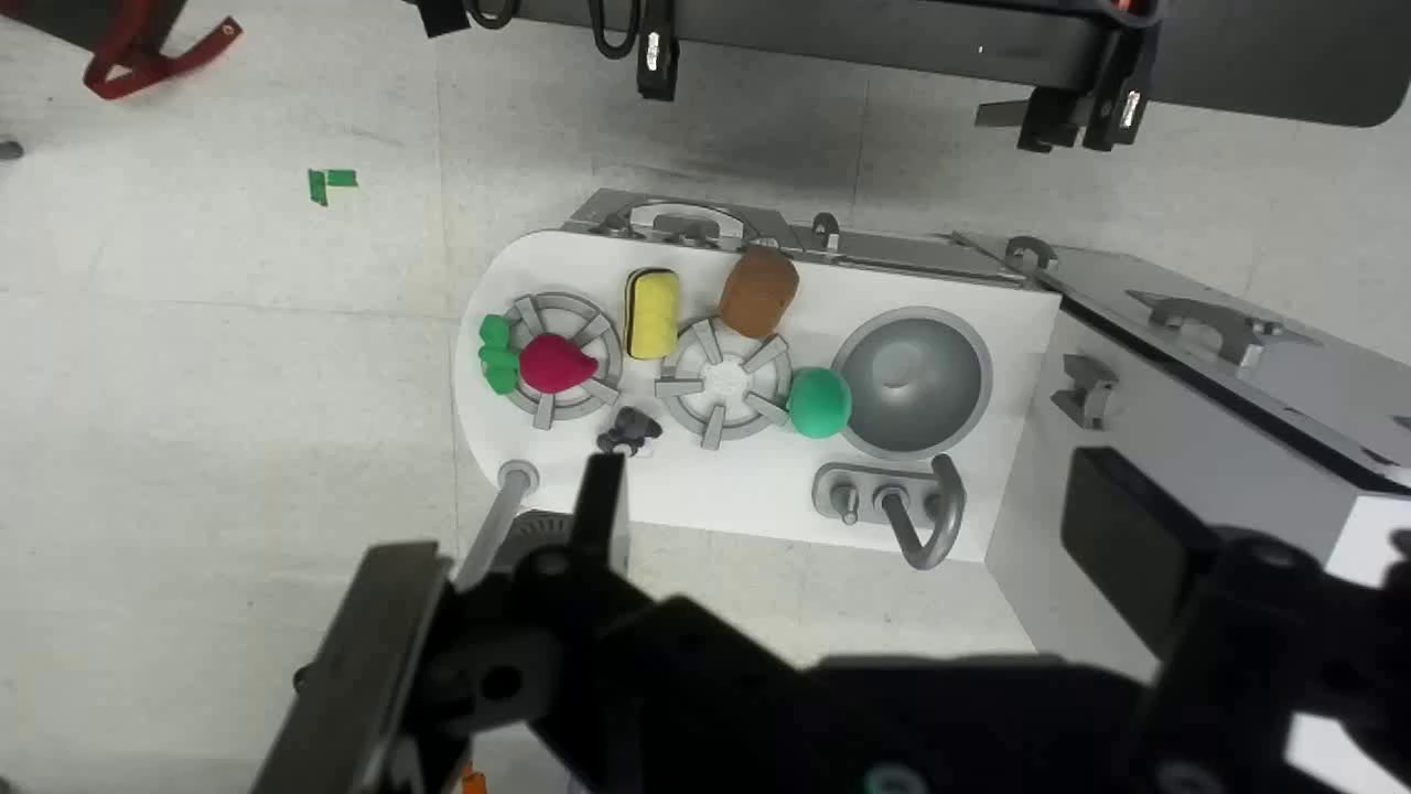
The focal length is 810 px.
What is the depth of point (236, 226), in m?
1.22
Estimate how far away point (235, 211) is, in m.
1.22
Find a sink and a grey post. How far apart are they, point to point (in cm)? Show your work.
Sink: at (926, 379), depth ≈ 81.3 cm
Grey post: at (496, 518), depth ≈ 79.4 cm
Difference in the image plane ≈ 44.9 cm
Depth difference = 81.3 − 79.4 = 1.9 cm
Distance = √(difference in the image plane² + depth difference²) = √(44.9² + 1.9²) = 44.9 cm
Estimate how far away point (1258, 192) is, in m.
1.18
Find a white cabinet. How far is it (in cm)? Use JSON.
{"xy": [1180, 424], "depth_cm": 57.3}
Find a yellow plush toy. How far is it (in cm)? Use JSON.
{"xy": [653, 315], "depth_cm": 74.5}
